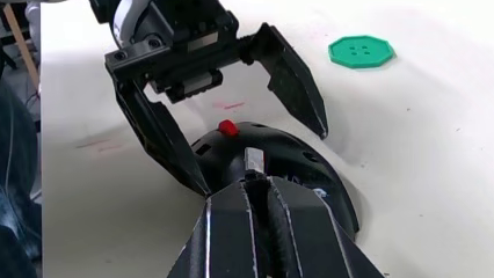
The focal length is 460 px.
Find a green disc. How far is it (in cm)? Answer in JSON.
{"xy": [360, 51], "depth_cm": 34.6}
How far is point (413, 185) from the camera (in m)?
0.238
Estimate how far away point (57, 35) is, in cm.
47.6
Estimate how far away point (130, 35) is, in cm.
24.9
